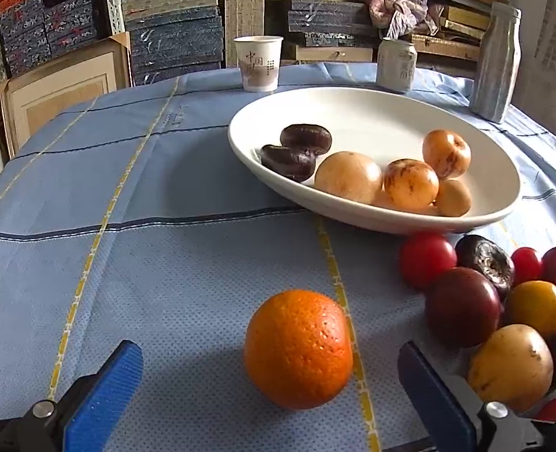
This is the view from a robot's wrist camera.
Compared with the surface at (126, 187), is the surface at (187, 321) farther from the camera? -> nope
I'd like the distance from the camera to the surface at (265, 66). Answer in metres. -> 0.417 metres
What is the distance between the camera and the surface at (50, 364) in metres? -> 0.125 metres
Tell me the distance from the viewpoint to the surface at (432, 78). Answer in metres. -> 0.545 metres
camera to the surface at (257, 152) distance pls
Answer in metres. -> 0.243 metres
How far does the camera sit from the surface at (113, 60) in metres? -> 0.970 metres
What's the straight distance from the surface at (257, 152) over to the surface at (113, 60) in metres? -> 1.124 metres
